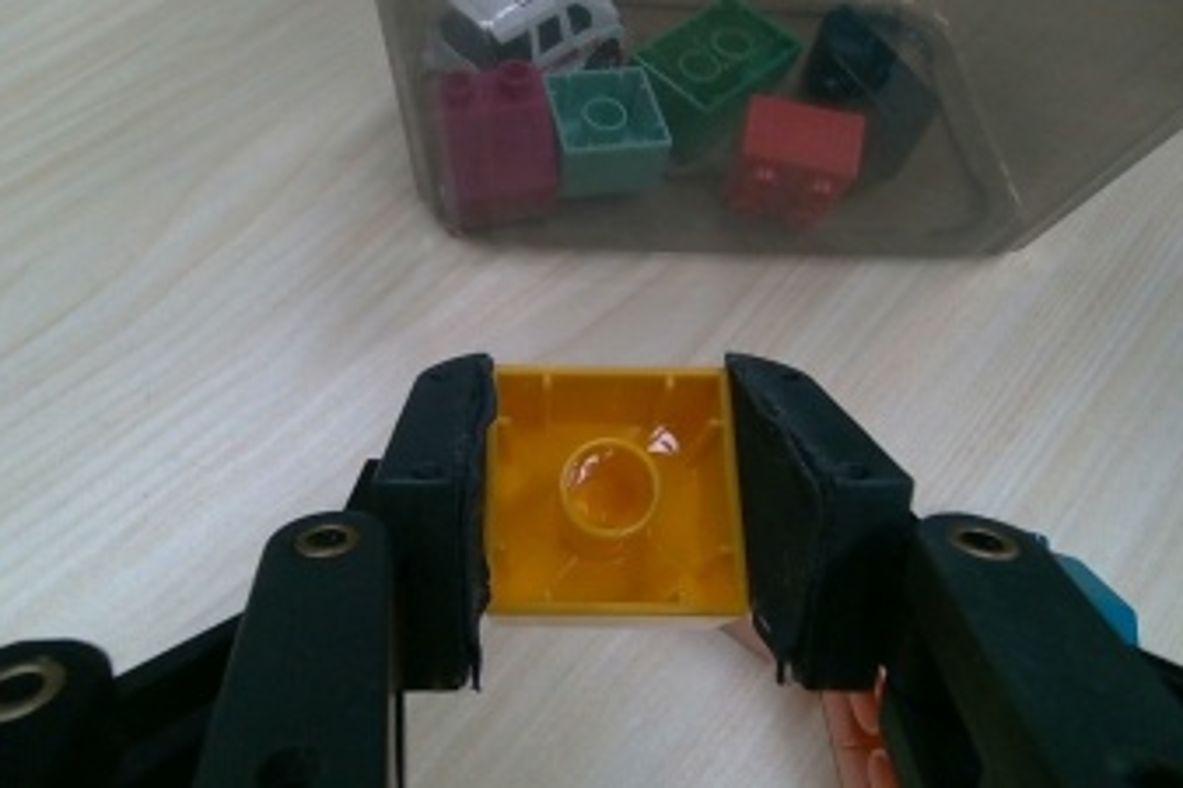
The toy car seen at (530, 12) and the green brick seen at (715, 64) are 4.2 centimeters apart.
The orange brick seen at (607, 495) and the teal brick seen at (607, 124) are 11.0 centimeters apart.
The red brick seen at (799, 155) and the maroon brick seen at (495, 134) are 7.6 centimeters apart.
The breadth of the green brick seen at (715, 64) is about 3.0 centimeters.
Checking the orange brick seen at (607, 495) against the teal brick seen at (607, 124), the one with less depth is the orange brick.
